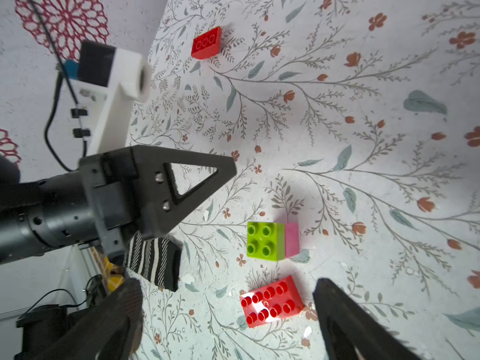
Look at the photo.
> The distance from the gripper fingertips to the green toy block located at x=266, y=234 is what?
9.8 cm
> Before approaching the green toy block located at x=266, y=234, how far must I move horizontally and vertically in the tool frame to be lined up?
3.5 cm to the right, 4.0 cm down
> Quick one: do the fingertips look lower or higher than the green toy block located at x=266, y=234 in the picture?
lower
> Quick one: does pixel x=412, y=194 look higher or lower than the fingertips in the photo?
higher
